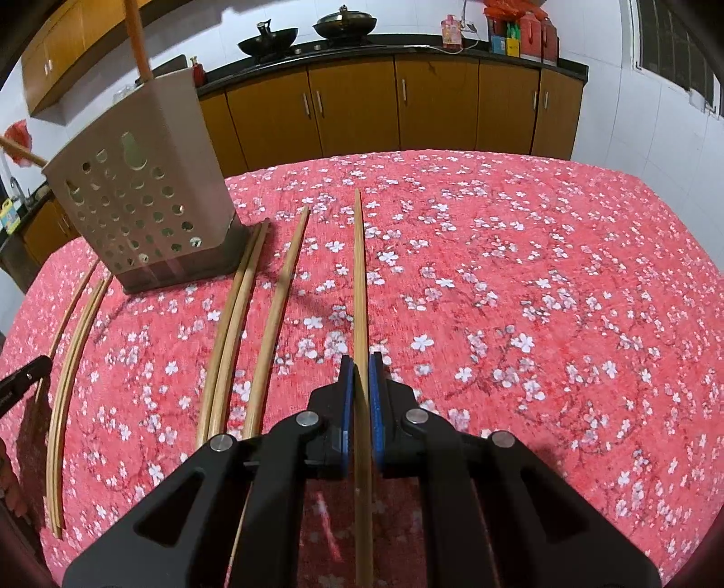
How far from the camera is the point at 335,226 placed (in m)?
0.208

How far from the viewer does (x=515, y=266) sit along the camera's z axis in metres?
0.167

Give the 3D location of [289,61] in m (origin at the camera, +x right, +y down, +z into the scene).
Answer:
(-0.307, -0.989, 0.849)

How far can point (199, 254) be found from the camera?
0.570ft

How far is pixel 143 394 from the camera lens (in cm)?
12.6

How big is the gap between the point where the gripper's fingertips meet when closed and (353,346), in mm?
15

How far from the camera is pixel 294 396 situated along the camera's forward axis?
0.409 feet

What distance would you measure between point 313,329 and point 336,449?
0.086 meters

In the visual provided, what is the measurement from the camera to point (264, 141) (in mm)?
1122

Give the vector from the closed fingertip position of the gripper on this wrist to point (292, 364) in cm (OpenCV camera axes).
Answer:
(-3.6, 0.0, 0.7)

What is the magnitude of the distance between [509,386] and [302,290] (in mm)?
129

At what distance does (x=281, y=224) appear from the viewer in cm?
21.9

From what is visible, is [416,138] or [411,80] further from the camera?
[416,138]

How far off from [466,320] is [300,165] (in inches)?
10.01

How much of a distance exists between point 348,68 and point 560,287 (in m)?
1.245

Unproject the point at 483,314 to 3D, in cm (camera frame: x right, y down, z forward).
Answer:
(6.8, 1.1, 14.4)

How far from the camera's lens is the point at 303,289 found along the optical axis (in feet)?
0.556

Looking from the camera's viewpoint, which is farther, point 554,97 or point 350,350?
point 554,97

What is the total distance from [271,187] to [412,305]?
0.204 metres

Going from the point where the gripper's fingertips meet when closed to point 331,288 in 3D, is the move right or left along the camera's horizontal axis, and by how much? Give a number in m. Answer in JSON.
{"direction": "left", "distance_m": 0.019}

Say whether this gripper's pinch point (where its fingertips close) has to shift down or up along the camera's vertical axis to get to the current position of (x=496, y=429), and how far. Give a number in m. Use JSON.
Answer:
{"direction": "down", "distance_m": 0.024}

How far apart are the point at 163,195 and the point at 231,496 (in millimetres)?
164

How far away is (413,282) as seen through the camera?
16.6 centimetres

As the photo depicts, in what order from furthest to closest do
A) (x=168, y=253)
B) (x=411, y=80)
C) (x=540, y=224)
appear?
(x=411, y=80) → (x=540, y=224) → (x=168, y=253)

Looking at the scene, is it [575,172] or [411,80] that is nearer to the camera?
[575,172]

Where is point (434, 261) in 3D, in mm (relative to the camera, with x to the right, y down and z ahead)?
(47, -21, 176)

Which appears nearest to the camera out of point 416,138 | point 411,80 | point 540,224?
point 540,224
